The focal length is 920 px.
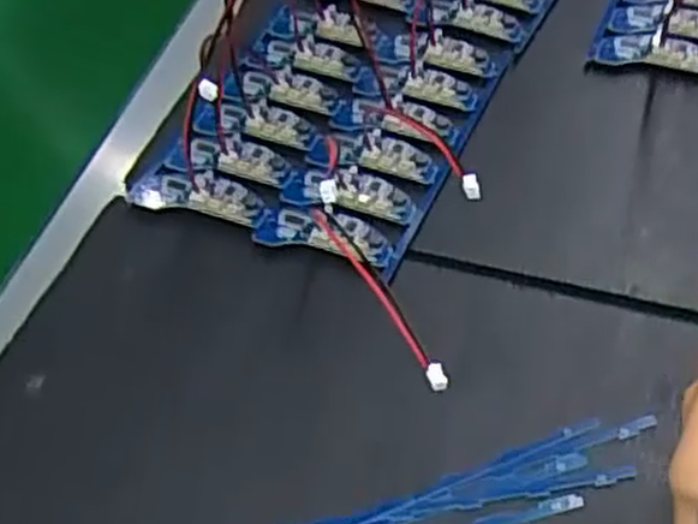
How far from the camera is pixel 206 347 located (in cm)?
41.1

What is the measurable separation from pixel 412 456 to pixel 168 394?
10.9 centimetres

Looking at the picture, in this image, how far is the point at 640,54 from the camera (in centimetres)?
47.1

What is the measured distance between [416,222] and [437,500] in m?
0.134

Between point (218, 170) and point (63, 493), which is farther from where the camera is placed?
point (218, 170)

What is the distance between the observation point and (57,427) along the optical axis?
0.403m

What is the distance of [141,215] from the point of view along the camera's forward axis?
1.497 feet

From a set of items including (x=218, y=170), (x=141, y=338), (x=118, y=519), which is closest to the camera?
(x=118, y=519)

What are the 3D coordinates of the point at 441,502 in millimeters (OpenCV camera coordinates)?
(36, 92, 353)

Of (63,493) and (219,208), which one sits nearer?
(63,493)

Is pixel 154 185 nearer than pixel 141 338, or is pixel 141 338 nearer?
pixel 141 338

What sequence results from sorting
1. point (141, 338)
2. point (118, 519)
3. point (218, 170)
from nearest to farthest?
point (118, 519) → point (141, 338) → point (218, 170)

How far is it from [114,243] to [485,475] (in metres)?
0.208

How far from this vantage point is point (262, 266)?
0.429 m

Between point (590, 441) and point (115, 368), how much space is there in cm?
20.3

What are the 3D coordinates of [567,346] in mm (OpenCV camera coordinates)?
(93, 36, 382)

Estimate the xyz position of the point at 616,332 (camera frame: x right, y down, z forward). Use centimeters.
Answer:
(11.4, 3.0, 38.3)

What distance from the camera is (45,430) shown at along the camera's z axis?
40.3 cm

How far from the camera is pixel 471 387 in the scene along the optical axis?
14.86 inches

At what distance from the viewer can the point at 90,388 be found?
1.343ft

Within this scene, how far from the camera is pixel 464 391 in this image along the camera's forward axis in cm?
37.7

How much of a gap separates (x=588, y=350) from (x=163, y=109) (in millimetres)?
250

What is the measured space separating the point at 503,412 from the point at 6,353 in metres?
0.219
